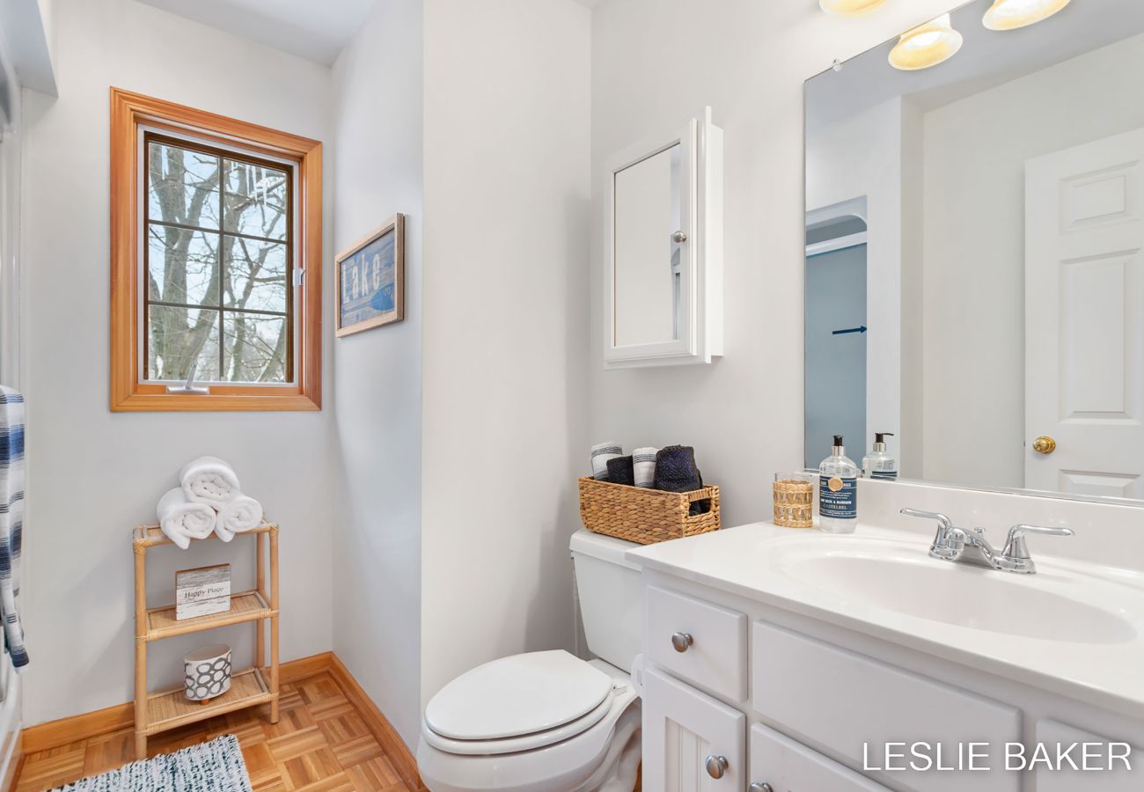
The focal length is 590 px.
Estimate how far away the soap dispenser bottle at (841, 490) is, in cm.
118.8
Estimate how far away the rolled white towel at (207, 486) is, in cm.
191.2
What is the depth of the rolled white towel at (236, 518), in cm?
191.7
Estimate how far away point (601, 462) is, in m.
1.67
